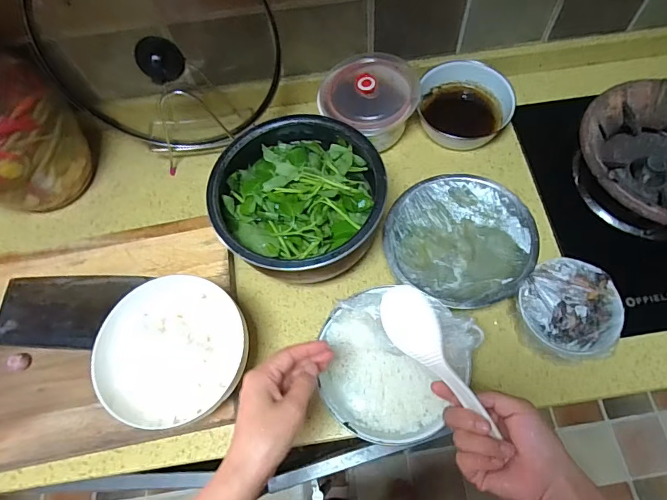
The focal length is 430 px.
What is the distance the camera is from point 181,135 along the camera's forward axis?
756 millimetres

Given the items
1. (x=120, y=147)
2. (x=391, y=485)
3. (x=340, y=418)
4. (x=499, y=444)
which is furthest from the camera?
(x=391, y=485)

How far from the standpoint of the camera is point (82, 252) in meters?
0.653

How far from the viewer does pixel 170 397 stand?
1.634 feet

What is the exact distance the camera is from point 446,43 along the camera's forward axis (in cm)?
71.4

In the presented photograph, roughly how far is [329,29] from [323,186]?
0.915 ft

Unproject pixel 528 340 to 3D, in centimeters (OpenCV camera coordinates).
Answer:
(26.0, 12.0, 55.1)

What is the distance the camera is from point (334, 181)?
0.596m

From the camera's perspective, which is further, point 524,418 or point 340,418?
point 340,418

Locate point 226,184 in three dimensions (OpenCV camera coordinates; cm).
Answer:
(-14.9, -9.2, 60.7)

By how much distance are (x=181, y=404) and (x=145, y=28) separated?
0.519m

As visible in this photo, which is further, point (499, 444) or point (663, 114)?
point (663, 114)

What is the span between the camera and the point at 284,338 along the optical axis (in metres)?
0.603

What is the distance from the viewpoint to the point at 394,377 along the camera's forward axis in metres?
0.545

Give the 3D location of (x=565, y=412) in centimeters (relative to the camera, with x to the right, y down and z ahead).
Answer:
(75.8, 53.1, 134.7)

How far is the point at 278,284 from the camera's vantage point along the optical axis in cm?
63.8

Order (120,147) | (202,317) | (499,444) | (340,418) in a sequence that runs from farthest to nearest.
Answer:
(120,147), (202,317), (340,418), (499,444)

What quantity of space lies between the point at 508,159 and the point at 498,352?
32.9 cm

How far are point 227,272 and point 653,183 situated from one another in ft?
2.183

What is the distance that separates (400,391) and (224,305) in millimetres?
254

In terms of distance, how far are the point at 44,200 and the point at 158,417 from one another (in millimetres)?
395

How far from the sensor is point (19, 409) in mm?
568

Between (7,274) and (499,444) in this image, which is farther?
(7,274)
